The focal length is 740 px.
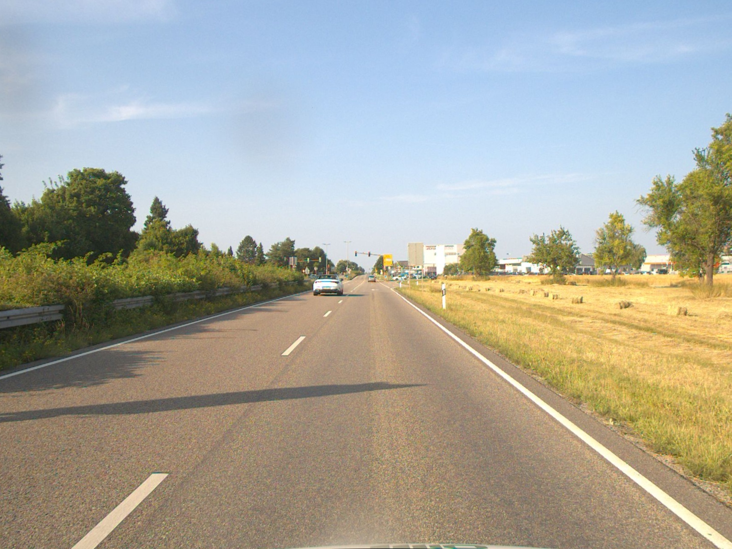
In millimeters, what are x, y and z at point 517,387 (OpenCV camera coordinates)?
(2026, 1442, 9845)

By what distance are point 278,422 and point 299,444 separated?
92cm

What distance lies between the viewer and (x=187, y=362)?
1245cm

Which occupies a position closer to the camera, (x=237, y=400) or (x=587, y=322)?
(x=237, y=400)

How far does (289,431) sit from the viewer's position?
7195 mm

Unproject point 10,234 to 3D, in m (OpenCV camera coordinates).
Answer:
(-25.08, -2.74, 52.98)

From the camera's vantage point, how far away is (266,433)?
7.07 metres

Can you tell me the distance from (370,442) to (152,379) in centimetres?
490

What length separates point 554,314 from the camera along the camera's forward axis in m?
31.7

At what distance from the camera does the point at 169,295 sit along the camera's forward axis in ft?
74.8

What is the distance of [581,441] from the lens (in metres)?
6.73

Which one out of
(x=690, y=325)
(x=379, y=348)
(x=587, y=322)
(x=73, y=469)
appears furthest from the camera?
(x=587, y=322)

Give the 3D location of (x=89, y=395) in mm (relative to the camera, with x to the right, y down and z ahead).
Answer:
(-3392, 1412, 9188)

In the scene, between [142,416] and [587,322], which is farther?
[587,322]

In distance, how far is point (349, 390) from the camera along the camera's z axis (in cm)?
958

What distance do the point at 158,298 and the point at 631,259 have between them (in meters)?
57.8

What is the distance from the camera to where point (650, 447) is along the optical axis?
6735 millimetres

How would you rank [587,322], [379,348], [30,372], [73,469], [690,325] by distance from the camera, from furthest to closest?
[587,322] → [690,325] → [379,348] → [30,372] → [73,469]

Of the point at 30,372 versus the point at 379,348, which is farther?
the point at 379,348

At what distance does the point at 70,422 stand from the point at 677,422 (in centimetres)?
626

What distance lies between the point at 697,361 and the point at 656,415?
8257mm

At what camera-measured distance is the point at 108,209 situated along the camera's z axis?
6860cm

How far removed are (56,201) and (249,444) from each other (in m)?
61.9
